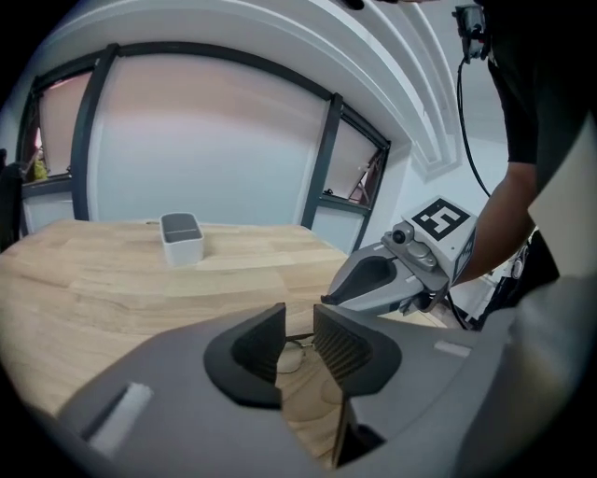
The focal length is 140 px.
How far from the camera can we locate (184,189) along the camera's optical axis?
743mm

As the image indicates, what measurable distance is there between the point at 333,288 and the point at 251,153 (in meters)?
1.03

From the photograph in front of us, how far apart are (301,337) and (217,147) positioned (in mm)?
1061

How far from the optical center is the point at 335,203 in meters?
1.37

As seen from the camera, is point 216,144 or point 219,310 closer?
point 219,310

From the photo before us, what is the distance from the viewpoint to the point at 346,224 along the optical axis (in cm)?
164.3

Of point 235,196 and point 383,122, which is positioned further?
point 383,122

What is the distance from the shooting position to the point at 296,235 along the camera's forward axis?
2.107ft

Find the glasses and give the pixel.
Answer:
(291, 354)

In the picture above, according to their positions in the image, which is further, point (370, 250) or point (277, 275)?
point (277, 275)

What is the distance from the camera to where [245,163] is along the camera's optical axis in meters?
0.88

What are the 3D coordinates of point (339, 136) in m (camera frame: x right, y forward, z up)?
(0.412, 1.210, 1.013)

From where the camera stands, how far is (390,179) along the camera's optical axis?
147.0cm

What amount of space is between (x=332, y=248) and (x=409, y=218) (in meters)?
0.45

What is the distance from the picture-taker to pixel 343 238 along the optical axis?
5.689 feet

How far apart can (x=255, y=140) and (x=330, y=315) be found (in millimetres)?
1096

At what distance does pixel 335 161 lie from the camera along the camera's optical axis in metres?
1.35

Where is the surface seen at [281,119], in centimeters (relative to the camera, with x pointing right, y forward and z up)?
(-12.4, 85.2, 87.2)
